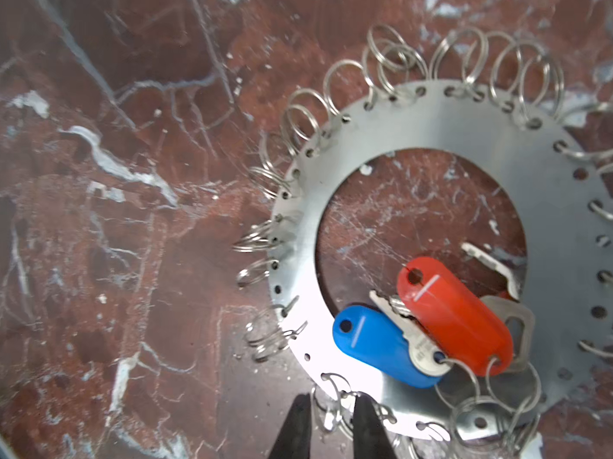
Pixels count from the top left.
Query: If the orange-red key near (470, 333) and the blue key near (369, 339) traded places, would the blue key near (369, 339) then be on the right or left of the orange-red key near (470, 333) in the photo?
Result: Right
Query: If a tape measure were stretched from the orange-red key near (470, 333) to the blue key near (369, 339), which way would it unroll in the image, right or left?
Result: Left
